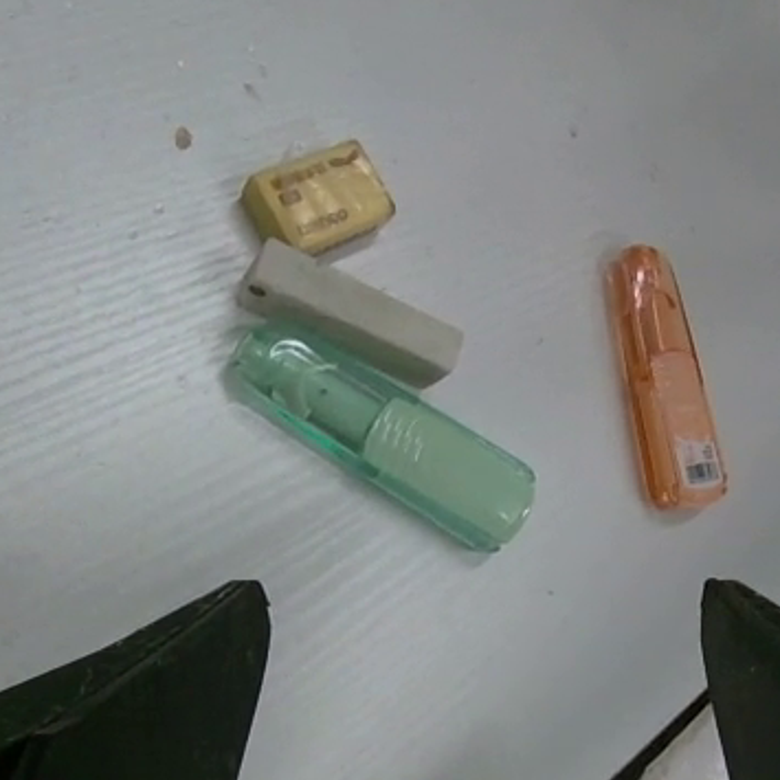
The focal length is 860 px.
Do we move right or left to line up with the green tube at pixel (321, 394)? left
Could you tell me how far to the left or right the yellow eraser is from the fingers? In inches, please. left by 1.7 inches
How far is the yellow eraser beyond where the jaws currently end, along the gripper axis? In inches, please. about 4.5 inches
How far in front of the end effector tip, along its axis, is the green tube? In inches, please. about 2.8 inches
